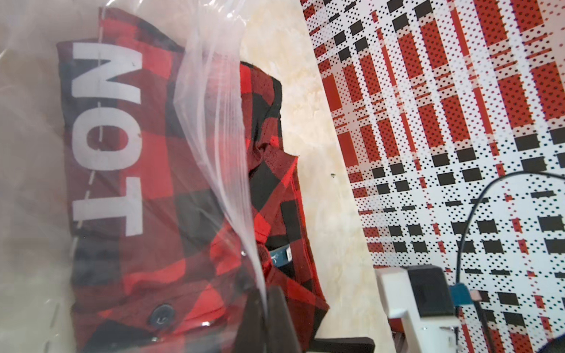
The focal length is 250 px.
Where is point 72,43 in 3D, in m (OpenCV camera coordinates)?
(-0.129, -0.076, 0.135)

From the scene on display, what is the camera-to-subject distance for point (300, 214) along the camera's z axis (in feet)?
0.877

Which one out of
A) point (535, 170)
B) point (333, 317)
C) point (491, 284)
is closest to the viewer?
point (333, 317)

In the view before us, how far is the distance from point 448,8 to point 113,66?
0.466m

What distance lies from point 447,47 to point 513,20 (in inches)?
2.89

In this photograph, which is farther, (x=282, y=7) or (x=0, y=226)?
(x=282, y=7)

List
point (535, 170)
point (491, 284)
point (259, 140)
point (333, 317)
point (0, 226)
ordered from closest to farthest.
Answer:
point (0, 226), point (259, 140), point (333, 317), point (535, 170), point (491, 284)

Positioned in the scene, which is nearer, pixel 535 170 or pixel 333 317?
pixel 333 317

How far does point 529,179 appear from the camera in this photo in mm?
382

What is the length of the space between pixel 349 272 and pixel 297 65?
12.12 inches

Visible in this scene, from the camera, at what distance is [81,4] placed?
0.156 metres

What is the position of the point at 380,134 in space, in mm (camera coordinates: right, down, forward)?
(183, -75, 480)

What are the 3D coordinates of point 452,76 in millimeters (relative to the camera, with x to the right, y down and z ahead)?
(264, -147, 401)

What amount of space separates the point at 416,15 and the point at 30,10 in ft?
1.595

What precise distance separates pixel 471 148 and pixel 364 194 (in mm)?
187

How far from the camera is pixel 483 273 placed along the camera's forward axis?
44.2cm

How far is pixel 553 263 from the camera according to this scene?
1.282 ft

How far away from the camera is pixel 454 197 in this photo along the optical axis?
1.440ft

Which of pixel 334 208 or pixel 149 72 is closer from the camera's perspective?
pixel 149 72

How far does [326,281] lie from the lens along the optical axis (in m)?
0.336

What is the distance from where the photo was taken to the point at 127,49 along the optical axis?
5.60 inches

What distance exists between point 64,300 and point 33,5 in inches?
6.67

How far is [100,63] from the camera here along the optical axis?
132mm
